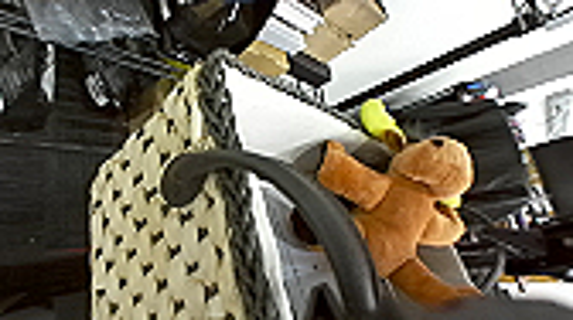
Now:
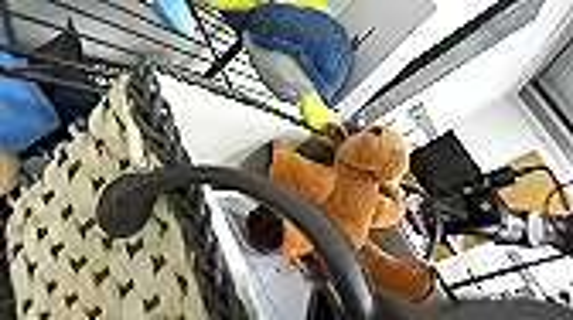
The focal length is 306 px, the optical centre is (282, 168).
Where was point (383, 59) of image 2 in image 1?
out of view
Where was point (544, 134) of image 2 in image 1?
out of view
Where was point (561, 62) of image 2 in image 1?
out of view
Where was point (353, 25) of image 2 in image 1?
out of view
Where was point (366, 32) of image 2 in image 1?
out of view
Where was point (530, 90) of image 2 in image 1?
out of view
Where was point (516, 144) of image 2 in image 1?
out of view
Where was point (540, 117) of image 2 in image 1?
out of view
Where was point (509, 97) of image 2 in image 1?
out of view
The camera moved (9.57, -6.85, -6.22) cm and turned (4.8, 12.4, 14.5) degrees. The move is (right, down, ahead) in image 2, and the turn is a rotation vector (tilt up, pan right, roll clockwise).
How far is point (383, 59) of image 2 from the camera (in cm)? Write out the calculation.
Same point in image 1: out of view, so can't triangulate
Depth by eye: about 45.8 cm
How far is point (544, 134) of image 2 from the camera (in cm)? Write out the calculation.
Same point in image 1: out of view, so can't triangulate
Depth by eye: about 303.4 cm
